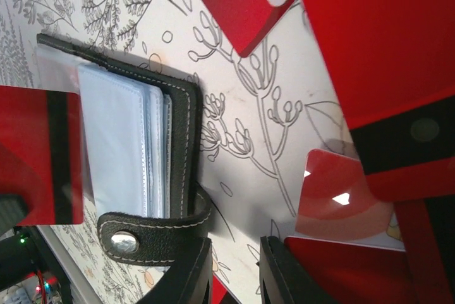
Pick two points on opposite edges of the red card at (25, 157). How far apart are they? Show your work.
Physical size ~ 8.3 cm
Opposite edges: (24, 88), (27, 224)
Apparent size = sqrt((27 - 24)**2 + (224 - 88)**2) = 136 px
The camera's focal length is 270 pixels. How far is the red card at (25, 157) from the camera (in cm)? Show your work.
Distance from the camera = focal length * physical size / apparent size = 270 * 8.3 / 136 = 16.5 cm
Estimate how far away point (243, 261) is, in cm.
10.7
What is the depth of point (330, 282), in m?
0.078
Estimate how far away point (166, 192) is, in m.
0.112
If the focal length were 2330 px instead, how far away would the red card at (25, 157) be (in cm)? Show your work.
Distance from the camera = focal length * physical size / apparent size = 2330 * 8.3 / 136 = 142.2 cm
